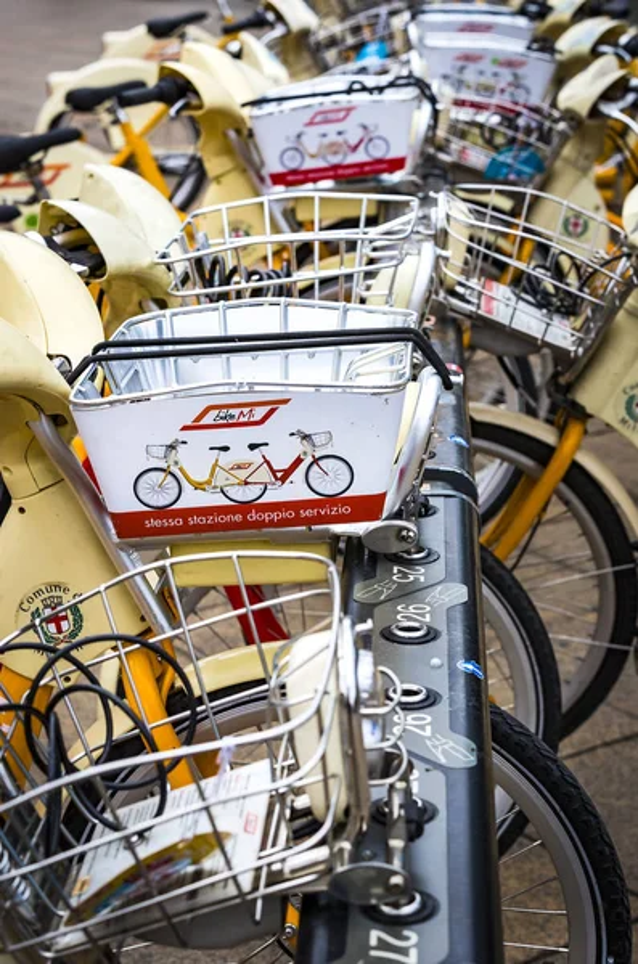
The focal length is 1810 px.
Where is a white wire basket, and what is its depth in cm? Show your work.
Location: (257, 418)
Opposite edges: (84, 434), (437, 396)
Size in the image = sqrt((437 - 84)**2 + (434 - 396)**2) = 355 px
True size ~ 37.0 cm
Distance from the camera = focal length * true size / size in the image = 1810 * 37.0 / 355 = 188.6 cm
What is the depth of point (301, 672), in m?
1.580
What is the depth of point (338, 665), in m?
1.550
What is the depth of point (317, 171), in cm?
327.0
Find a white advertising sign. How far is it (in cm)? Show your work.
Location: (241, 460)
Opposite edges: (94, 466), (392, 453)
Size in the image = sqrt((392 - 94)**2 + (466 - 453)**2) = 298 px
True size ~ 31.0 cm
Distance from the camera = focal length * true size / size in the image = 1810 * 31.0 / 298 = 188.3 cm
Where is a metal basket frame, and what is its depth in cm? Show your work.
Location: (293, 243)
Opposite edges: (158, 262), (412, 233)
Size in the image = sqrt((412 - 158)**2 + (262 - 233)**2) = 256 px
True size ~ 35.0 cm
Distance from the camera = focal length * true size / size in the image = 1810 * 35.0 / 256 = 247.5 cm
